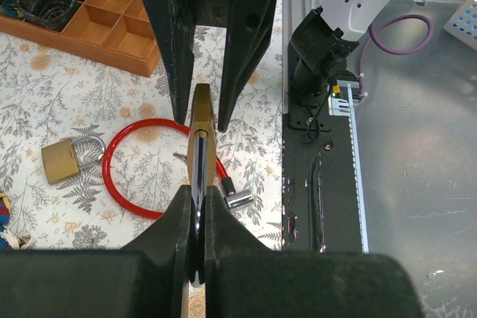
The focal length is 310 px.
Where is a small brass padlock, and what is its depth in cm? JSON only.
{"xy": [62, 167], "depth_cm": 48.4}
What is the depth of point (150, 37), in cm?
60.3
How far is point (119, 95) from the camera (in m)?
0.558
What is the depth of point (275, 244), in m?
0.456
